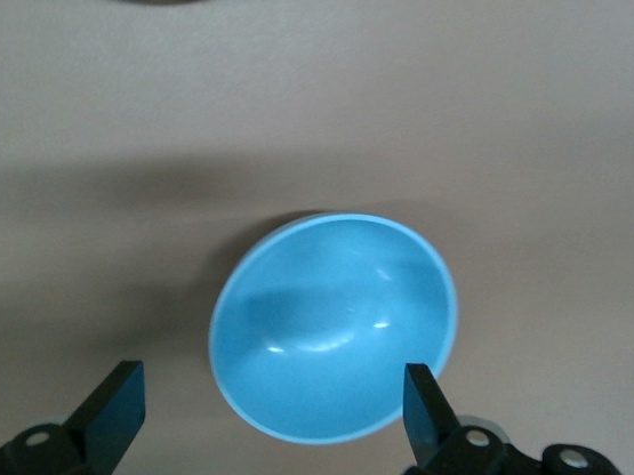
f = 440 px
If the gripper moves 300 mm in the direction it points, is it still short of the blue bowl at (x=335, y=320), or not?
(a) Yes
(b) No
(b) No
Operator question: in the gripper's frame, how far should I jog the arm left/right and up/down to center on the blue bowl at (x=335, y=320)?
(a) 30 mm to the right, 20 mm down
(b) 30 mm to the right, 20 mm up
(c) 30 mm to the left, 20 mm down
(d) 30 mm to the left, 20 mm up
(a) 30 mm to the right, 20 mm down
